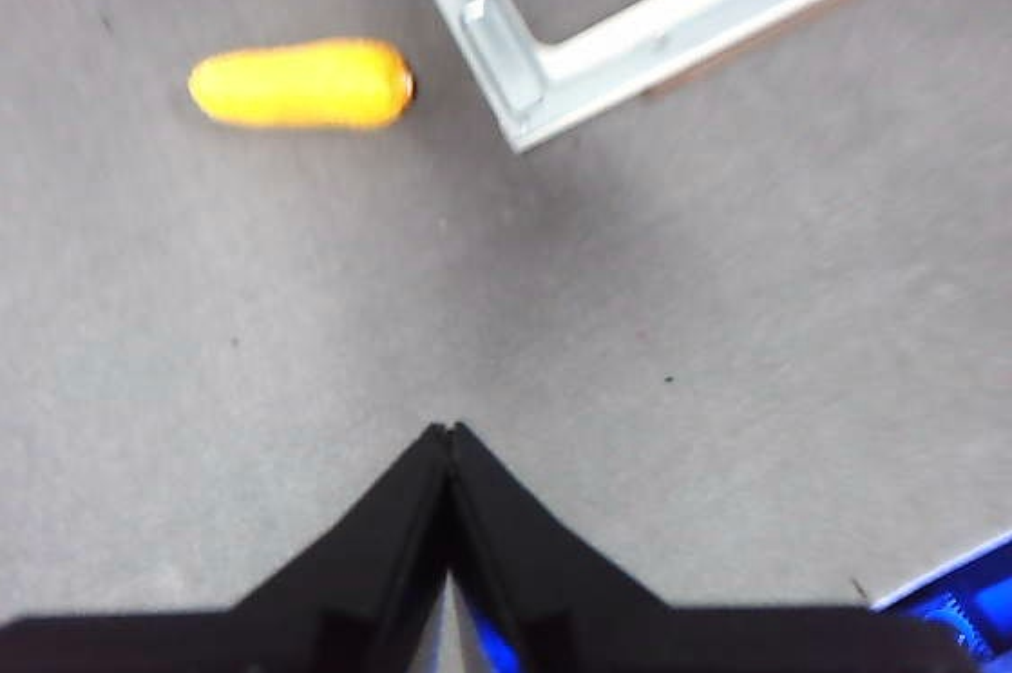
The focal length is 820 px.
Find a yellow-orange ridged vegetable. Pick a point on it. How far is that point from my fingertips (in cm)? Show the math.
Where the fingertips would meet: pixel (452, 482), depth ~ 12.3 cm
Yellow-orange ridged vegetable: pixel (301, 85), depth ~ 45.4 cm
Forward = object depth - fingertip depth = 45.4 - 12.3 = 33.1 cm
Right of the fingertips ~ -8.1 cm
Down from the fingertips ~ -14.0 cm
Straight-line distance = sqrt(forward**2 + right**2 + down**2) = sqrt(33.1**2 + (-8.1)**2 + (-14.0)**2) = 36.8 cm
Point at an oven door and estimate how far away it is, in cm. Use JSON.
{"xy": [706, 11], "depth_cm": 39.7}
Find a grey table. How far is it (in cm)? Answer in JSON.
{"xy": [124, 357], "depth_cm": 47.8}
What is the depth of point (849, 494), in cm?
36.7
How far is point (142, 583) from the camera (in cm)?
43.8
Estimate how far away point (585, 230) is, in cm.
43.2
